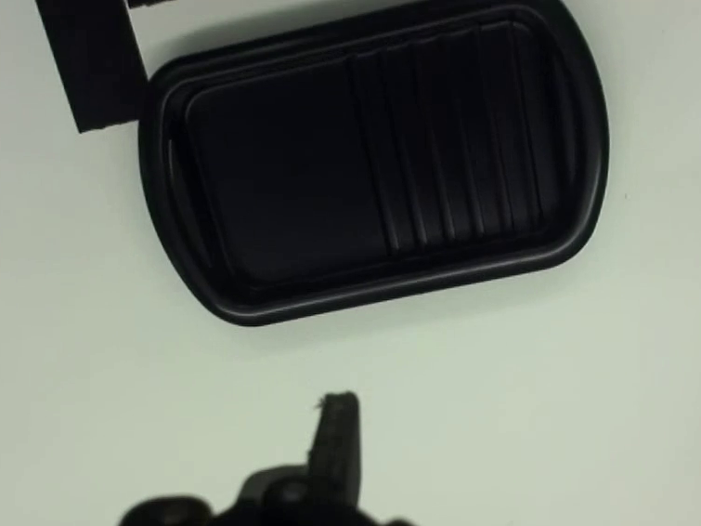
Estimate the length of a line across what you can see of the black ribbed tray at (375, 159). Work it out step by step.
Physical size ≈ 25.7 cm
Opposite edges: (147, 202), (605, 110)
Apparent size = √((605 - 147)² + (202 - 110)²) = 467 px
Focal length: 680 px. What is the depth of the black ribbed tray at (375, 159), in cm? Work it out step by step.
Depth = focal length × physical size / apparent size = 680 × 25.7 / 467 = 37.4 cm
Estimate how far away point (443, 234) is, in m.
0.41
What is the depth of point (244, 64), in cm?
36.5
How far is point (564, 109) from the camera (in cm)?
37.5
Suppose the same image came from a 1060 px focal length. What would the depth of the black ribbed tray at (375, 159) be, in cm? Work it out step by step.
Depth = focal length × physical size / apparent size = 1060 × 25.7 / 467 = 58.3 cm
